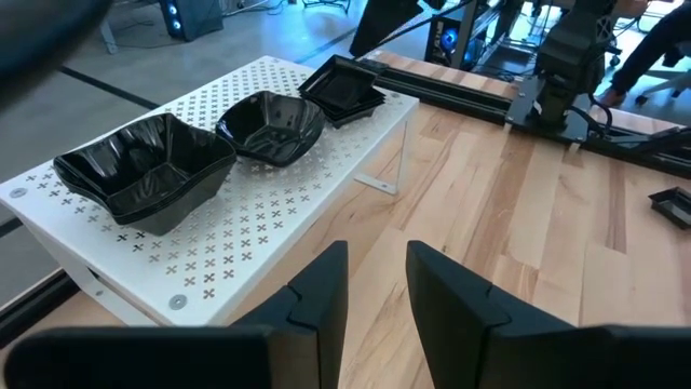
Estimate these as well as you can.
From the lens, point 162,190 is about 26 centimeters away.
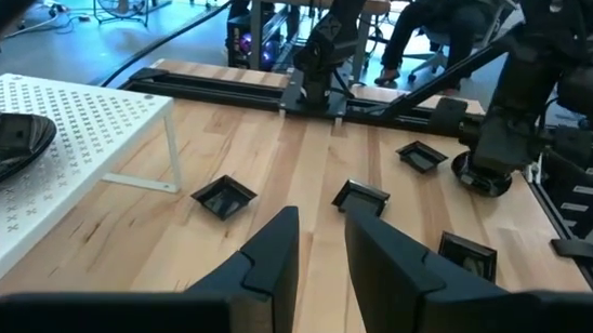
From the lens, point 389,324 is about 7 centimeters away.
